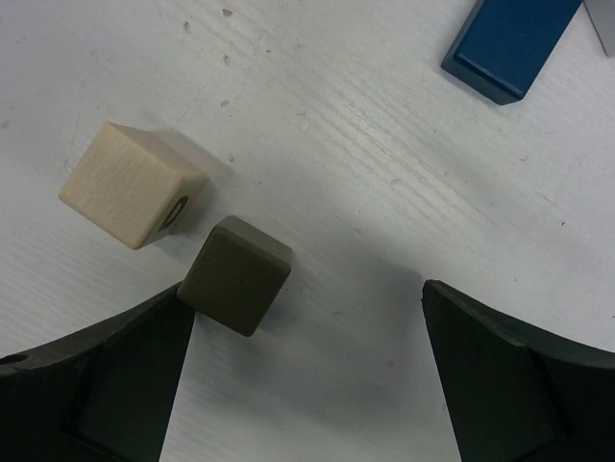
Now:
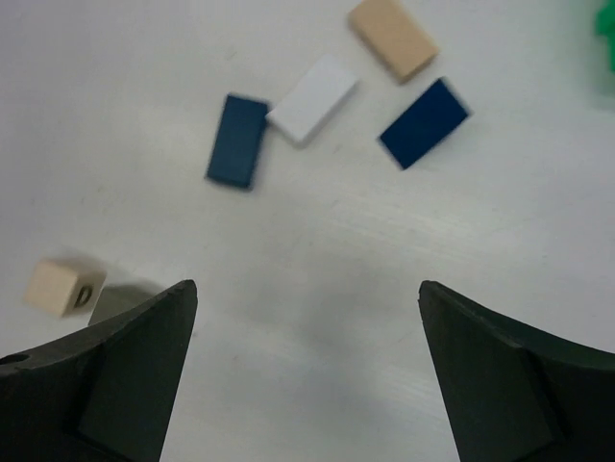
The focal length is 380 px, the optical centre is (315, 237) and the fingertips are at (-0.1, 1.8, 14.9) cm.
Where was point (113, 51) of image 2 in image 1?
out of view
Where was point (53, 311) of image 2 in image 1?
[122, 235]
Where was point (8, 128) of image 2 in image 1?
out of view
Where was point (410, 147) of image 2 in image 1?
out of view
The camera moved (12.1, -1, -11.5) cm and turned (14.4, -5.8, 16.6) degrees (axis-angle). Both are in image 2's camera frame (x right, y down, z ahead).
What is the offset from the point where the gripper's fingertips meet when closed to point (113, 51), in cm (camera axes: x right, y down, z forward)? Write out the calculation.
In image 1: out of view, so can't triangulate
Estimated depth ≈ 25.7 cm
Right of the camera ≈ -13.9 cm
Down from the camera ≈ -12.7 cm
Offset = (right, down, depth) - fingertips = (-13.9, -12.7, 25.7) - (-0.1, 1.8, 14.9) = (-13.8, -14.5, 10.8) cm
Is that point where the fingertips would close? no
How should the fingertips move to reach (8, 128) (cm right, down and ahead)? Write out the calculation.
In image 1: out of view, so can't triangulate
Estimated depth ≈ 25.4 cm
Right of the camera ≈ -20.9 cm
Down from the camera ≈ -7.4 cm
Offset = (right, down, depth) - fingertips = (-20.9, -7.4, 25.4) - (-0.1, 1.8, 14.9) = (-20.8, -9.2, 10.5) cm
Is that point where the fingertips would close? no
